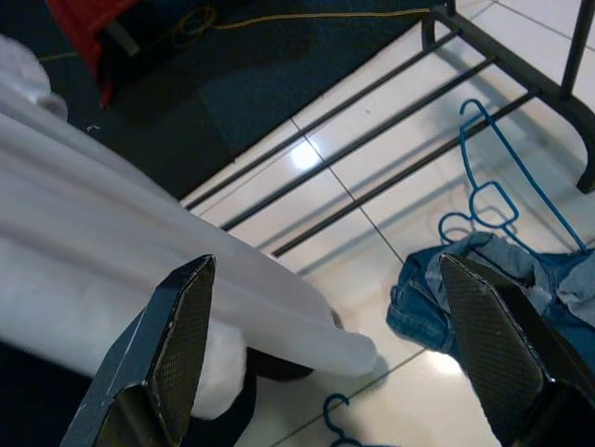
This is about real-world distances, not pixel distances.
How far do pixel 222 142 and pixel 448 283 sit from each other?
3.479ft

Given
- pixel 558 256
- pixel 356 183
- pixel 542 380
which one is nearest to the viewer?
pixel 542 380

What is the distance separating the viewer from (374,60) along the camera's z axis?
3.295 feet

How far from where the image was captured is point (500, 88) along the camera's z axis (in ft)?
2.70

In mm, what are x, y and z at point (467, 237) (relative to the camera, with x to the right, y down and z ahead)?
(310, 35, 689)

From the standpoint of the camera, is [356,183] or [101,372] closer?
[101,372]

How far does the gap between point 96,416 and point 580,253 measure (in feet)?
2.54

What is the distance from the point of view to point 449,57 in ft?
2.97

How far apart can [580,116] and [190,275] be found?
0.73m

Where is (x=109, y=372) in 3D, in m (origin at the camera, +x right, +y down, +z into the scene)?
(-0.035, 0.029, 0.069)

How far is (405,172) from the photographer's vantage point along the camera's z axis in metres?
0.69

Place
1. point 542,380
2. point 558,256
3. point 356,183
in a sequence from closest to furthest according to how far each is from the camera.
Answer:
point 542,380
point 558,256
point 356,183

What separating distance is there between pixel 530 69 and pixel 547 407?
0.76 metres

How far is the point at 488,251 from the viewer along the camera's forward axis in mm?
665

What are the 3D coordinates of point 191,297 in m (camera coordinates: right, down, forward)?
(-0.026, 0.019, 0.090)

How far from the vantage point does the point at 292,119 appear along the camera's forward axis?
3.370 ft

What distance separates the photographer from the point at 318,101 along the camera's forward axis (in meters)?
1.02

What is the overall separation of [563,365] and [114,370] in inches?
3.23

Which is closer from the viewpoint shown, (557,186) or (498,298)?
(498,298)

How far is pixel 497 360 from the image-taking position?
8.1 cm

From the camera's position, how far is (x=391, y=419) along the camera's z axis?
647 millimetres

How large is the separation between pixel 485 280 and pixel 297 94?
3.385 ft

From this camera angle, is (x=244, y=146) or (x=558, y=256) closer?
(x=558, y=256)
